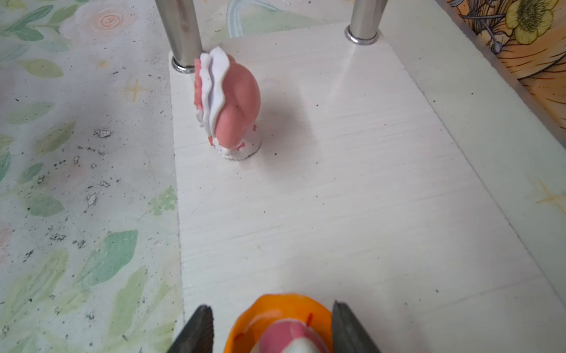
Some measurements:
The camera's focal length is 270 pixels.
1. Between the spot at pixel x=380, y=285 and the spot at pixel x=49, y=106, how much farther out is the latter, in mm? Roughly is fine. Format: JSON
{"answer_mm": 126}
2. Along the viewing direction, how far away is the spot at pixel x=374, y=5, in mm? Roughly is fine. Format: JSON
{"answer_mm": 220}
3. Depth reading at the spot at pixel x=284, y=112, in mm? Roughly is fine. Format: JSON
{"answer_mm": 204}
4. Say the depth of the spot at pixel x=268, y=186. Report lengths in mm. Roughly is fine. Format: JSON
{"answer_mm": 175}
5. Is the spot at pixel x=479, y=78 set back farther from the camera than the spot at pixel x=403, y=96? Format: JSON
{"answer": true}
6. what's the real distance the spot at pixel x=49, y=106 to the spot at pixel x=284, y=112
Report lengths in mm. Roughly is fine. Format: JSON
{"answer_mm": 267}
